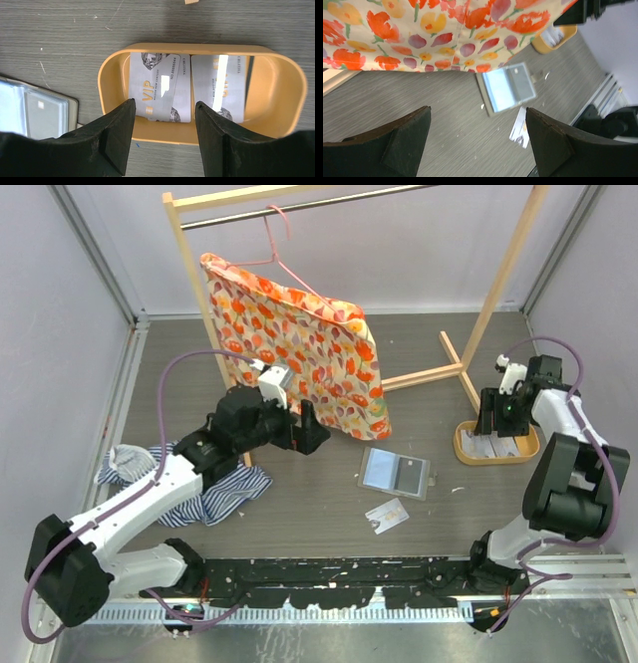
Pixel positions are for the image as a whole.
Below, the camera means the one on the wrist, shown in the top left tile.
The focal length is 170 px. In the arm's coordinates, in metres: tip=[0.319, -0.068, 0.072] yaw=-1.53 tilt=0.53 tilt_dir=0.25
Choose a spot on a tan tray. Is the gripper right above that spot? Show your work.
Tan tray: at (289, 89)
Going straight down, the gripper lands at: (170, 83)
Gap right in the image: about 0.116 m
Gap up in the image: about 0.006 m, ignoring height (the point only appears below the landing spot because of the viewpoint)
Image right, in the arm's axes = (cos(yaw), sin(yaw)) = (cos(-1.53), sin(-1.53)) = (0.041, -0.999)
Image up, in the arm's axes = (-sin(yaw), cos(yaw)) = (0.999, 0.041)
Move = gap right * image right + gap up * image up = 0.116 * (0.041, -0.999) + 0.006 * (0.999, 0.041) = (0.011, -0.116) m
Target = tip + move = (0.319, -0.068) + (0.011, -0.116) = (0.330, -0.184) m
Length of the move = sqrt(0.011^2 + (-0.116)^2) = 0.117 m
Lined up (within 0.02 m)? 0.117 >= 0.02, so no
